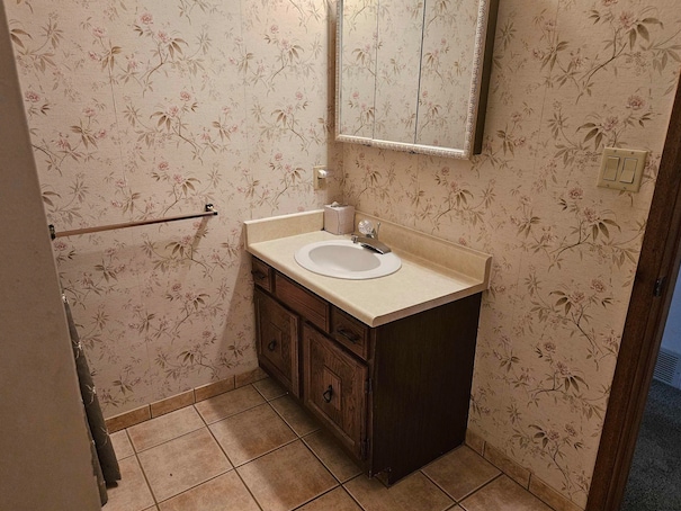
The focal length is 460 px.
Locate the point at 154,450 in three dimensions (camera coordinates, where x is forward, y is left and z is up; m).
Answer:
(1.91, 0.77, -0.81)

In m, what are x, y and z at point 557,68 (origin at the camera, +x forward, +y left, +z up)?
(1.38, -0.64, 0.56)

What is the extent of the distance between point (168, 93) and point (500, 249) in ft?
4.49

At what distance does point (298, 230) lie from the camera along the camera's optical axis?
7.37ft

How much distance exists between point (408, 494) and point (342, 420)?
36 centimetres

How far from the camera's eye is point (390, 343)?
154 centimetres

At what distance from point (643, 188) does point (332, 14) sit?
1.47 meters

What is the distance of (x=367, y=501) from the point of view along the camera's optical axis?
1.69m

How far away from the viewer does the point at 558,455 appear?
5.27 ft

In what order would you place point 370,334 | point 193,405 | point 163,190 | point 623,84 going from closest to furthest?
1. point 623,84
2. point 370,334
3. point 163,190
4. point 193,405

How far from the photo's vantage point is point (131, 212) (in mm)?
1799

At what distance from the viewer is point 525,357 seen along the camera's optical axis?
1647 mm

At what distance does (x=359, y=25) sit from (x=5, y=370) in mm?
1870

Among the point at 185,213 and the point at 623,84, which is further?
the point at 185,213

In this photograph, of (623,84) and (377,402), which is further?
(377,402)

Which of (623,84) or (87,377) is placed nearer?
(623,84)

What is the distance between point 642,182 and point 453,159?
64cm

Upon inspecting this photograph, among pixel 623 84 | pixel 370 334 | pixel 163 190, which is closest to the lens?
pixel 623 84

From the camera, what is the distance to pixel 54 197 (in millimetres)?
1633

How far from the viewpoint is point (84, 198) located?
169 centimetres

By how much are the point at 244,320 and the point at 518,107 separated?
1.50 m

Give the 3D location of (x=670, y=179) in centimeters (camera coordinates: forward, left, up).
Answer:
(119, -84, 19)

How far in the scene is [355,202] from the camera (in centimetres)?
230
